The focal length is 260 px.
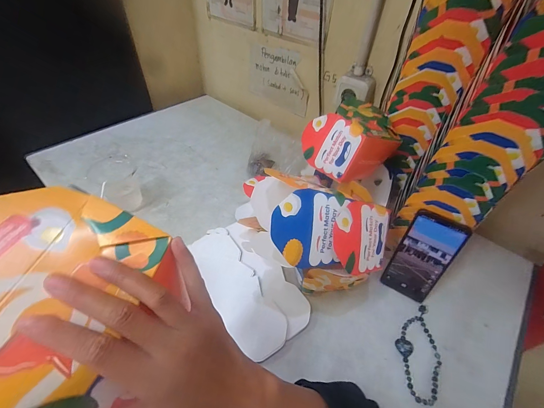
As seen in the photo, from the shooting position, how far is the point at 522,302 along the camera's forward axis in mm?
484

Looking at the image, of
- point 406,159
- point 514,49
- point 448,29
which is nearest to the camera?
point 514,49

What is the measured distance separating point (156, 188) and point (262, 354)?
444 mm

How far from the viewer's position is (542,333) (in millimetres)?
550

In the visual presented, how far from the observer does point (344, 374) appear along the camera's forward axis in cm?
39.5

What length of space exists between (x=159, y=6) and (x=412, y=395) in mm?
1182

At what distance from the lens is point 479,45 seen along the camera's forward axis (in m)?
0.36

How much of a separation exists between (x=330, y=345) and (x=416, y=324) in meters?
0.16

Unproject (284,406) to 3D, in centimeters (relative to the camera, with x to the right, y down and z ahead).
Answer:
(1.0, 16.1, 20.9)

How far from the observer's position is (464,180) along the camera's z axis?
0.37 m

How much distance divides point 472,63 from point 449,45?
0.04m

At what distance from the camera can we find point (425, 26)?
0.38m

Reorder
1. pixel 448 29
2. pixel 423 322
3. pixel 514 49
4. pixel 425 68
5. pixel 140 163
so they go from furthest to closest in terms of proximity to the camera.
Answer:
pixel 140 163, pixel 423 322, pixel 425 68, pixel 448 29, pixel 514 49

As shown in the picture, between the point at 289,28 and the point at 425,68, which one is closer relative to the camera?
the point at 425,68

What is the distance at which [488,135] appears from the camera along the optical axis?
0.32 meters

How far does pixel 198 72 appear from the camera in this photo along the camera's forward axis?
1.05m

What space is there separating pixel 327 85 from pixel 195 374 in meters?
0.72

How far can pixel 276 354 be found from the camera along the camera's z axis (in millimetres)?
395

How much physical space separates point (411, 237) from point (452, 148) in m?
0.16

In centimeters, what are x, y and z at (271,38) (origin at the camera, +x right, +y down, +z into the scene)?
(-0.1, -47.5, 76.0)

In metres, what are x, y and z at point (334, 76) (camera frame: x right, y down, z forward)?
(0.164, -0.333, 0.691)

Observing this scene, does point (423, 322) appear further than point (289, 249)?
Yes

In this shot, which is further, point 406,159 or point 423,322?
point 406,159
